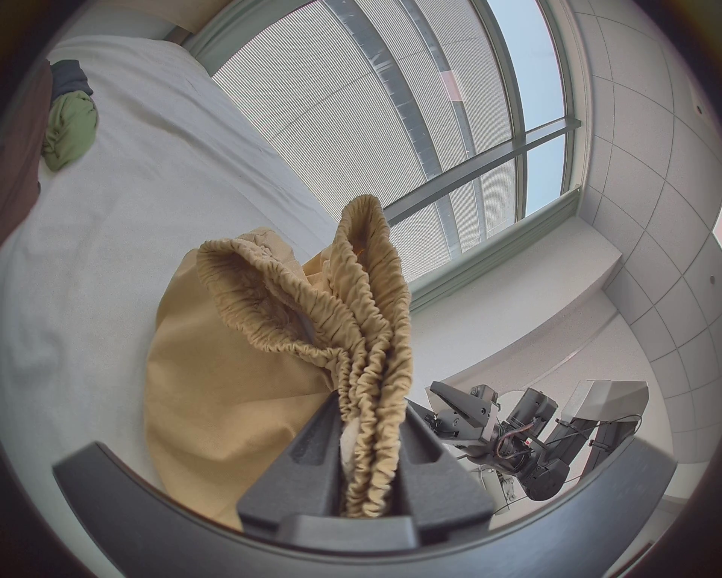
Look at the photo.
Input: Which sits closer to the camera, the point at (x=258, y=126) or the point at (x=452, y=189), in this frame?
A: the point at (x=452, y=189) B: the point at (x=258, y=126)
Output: B
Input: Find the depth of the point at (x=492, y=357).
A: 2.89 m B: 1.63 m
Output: B
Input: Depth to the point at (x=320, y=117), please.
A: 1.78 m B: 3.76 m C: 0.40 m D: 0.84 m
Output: D
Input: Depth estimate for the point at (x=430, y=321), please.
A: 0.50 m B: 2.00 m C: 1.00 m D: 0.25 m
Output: B
